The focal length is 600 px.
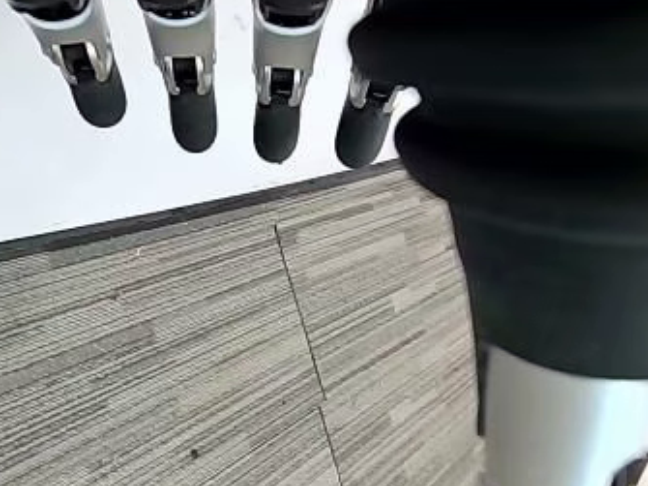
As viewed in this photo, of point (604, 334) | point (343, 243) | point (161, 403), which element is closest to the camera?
point (604, 334)

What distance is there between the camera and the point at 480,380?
0.269 ft

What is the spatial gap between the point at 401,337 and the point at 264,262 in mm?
391

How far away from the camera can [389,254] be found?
3.984 ft

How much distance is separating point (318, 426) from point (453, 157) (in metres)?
0.92

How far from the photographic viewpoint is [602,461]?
0.240 ft

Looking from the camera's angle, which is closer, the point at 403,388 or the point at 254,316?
the point at 254,316

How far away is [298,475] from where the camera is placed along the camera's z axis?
873 millimetres

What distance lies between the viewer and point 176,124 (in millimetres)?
172

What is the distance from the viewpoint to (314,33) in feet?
0.46

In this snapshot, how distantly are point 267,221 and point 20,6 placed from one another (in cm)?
83.5

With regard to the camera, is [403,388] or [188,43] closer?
[188,43]

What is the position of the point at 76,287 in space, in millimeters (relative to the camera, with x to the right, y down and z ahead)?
(-278, 49, 650)

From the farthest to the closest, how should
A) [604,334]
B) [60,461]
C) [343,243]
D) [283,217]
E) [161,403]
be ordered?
[343,243] → [283,217] → [161,403] → [60,461] → [604,334]

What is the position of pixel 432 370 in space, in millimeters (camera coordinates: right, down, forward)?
(216, 260, 1253)

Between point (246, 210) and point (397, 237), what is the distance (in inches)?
16.97

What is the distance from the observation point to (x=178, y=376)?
0.74 metres

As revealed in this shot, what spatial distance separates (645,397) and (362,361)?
1.01 m

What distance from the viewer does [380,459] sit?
3.428ft

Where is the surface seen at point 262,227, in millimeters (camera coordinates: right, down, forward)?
(-95, -24, 926)

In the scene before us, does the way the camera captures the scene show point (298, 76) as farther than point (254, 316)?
No

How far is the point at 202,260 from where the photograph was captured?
2.659ft

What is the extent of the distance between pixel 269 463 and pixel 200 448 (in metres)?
0.13
